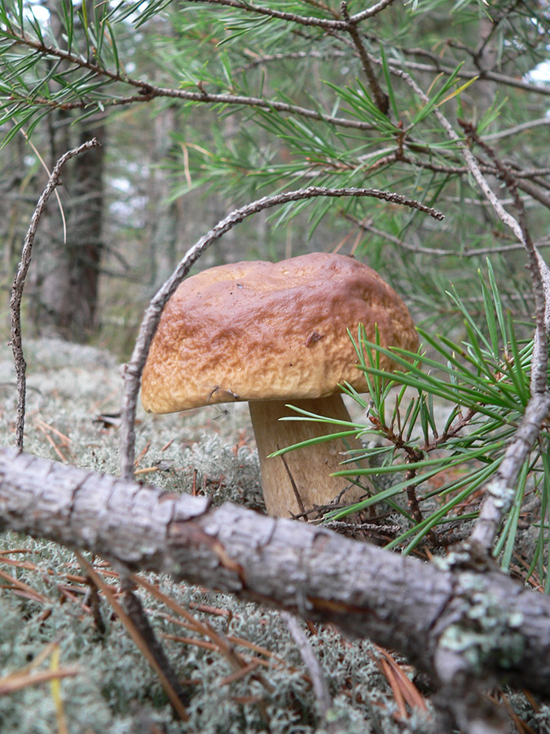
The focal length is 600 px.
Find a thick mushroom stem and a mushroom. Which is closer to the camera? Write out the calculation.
Thick mushroom stem: at (304, 458), depth ≈ 29.0 cm
Mushroom: at (275, 357), depth ≈ 24.0 cm
Depths: 24.0 < 29.0
Closer to the camera: mushroom
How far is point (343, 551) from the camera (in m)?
0.156
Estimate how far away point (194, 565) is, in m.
0.157
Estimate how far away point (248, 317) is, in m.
0.249
